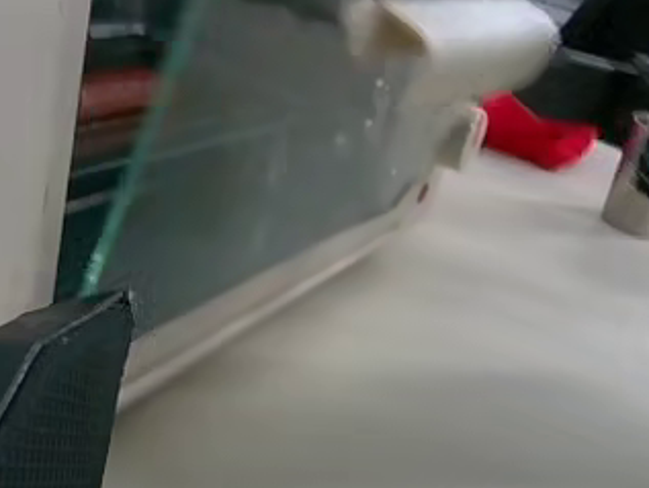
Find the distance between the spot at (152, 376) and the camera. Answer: 26.9 cm
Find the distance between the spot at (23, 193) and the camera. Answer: 19.1 cm
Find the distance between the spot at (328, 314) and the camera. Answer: 37.0 cm
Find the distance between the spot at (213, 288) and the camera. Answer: 28.6 cm
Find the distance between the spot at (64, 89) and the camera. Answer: 17.9 cm
